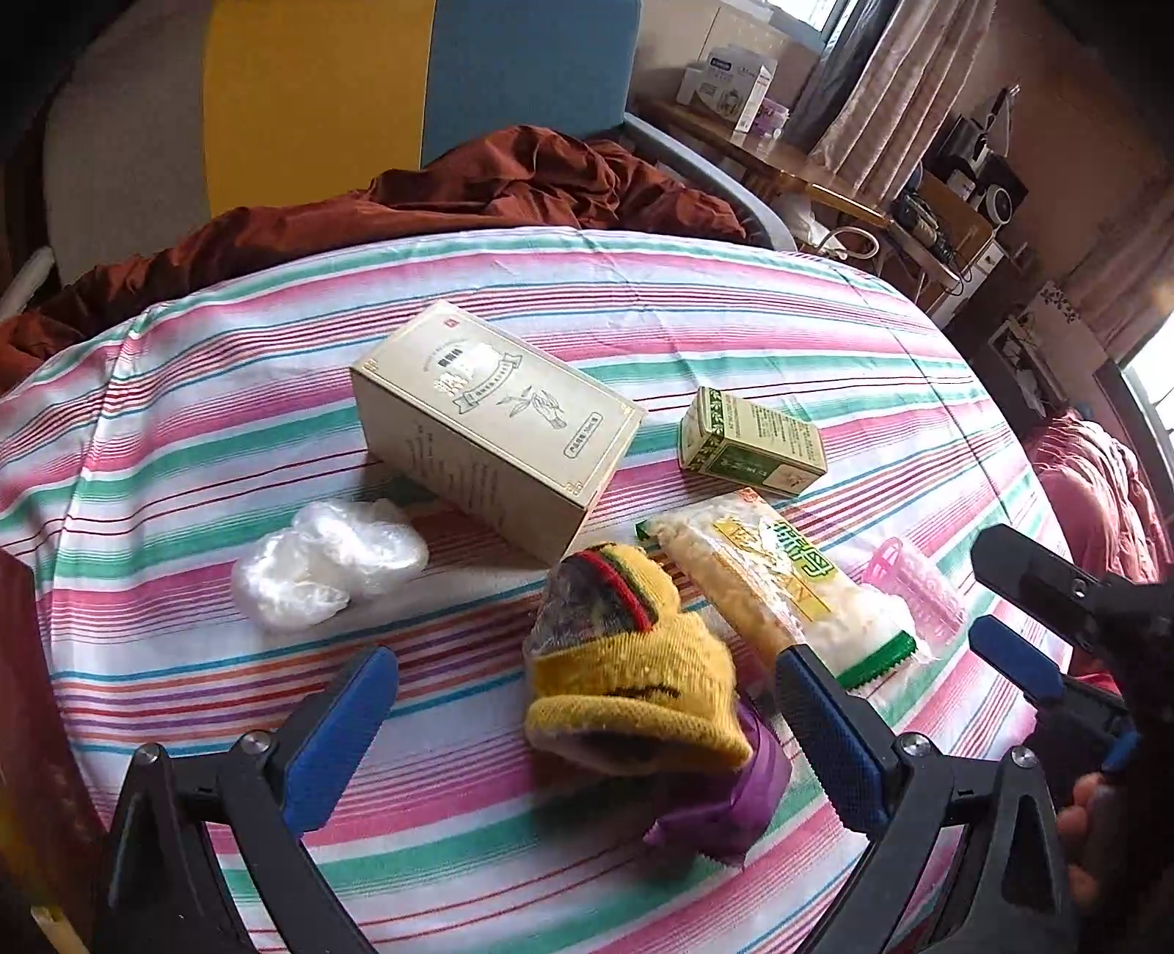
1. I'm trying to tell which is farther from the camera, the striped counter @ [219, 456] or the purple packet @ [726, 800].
I'd go with the striped counter.
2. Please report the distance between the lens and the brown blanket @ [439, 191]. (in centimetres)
Looks like 33.6cm.
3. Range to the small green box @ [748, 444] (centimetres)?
Estimated at 19.4cm.
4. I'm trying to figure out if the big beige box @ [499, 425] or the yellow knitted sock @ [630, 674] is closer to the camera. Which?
The yellow knitted sock is nearer.
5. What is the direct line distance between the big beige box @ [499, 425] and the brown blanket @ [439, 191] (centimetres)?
Roughly 36.1cm.
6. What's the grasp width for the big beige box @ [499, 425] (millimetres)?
I'd estimate 67mm.
